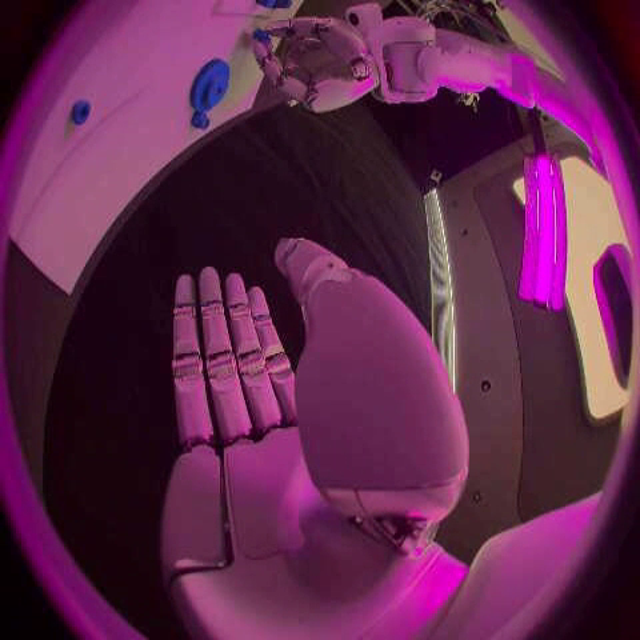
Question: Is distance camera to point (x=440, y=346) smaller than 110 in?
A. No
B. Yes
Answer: B

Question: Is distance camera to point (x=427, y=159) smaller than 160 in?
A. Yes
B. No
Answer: A

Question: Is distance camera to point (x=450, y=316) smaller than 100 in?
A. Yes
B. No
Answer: A

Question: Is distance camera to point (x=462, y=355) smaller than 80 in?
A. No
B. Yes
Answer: B

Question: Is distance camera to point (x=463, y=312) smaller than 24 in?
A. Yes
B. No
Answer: B

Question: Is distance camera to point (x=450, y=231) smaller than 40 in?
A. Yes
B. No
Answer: B

